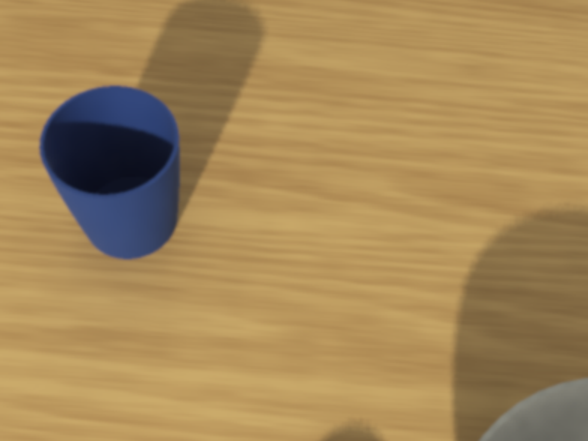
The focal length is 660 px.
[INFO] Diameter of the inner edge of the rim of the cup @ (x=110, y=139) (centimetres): 5
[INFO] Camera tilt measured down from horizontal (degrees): 62
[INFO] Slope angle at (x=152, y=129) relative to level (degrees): 86
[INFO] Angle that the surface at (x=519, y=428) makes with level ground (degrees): 65
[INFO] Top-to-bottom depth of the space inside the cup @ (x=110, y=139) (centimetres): 6
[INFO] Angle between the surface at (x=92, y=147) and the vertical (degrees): 4
